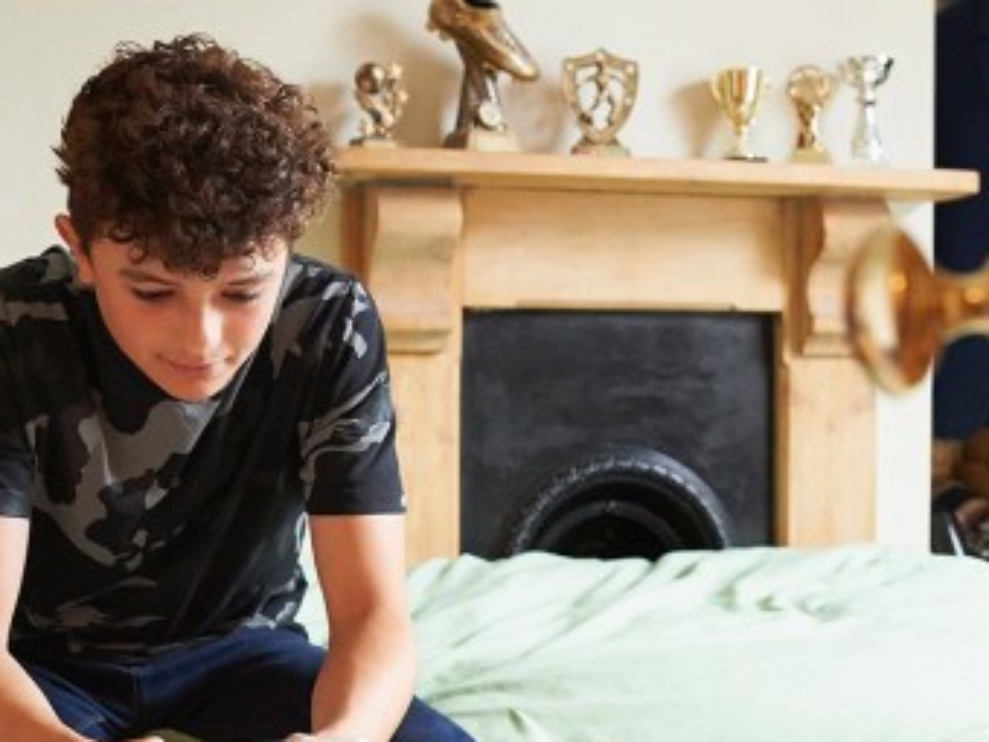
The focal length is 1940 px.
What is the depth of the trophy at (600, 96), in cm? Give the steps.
Edges: (602, 48), (602, 156)
Real span ≈ 17.9 cm
Span in the image = 156 − 48 = 108 px
Distance from the camera = focal length × real span ÷ span in the image = 1940 × 17.9 ÷ 108 = 321.5 cm
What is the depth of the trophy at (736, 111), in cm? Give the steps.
Edges: (737, 65), (737, 161)
Real span ≈ 16.1 cm
Span in the image = 161 − 65 = 96 px
Distance from the camera = focal length × real span ÷ span in the image = 1940 × 16.1 ÷ 96 = 325.4 cm
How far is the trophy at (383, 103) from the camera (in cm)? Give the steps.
Edges: (381, 61), (379, 145)
Real span ≈ 13.5 cm
Span in the image = √((381 − 379)² + (145 − 61)²) = 84 px
Distance from the camera = focal length × real span ÷ span in the image = 1940 × 13.5 ÷ 84 = 311.8 cm
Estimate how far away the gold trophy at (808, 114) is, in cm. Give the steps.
Edges: (814, 65), (803, 163)
Real span ≈ 16.9 cm
Span in the image = √((814 − 803)² + (163 − 65)²) = 99 px
Distance from the camera = focal length × real span ÷ span in the image = 1940 × 16.9 ÷ 99 = 331.2 cm
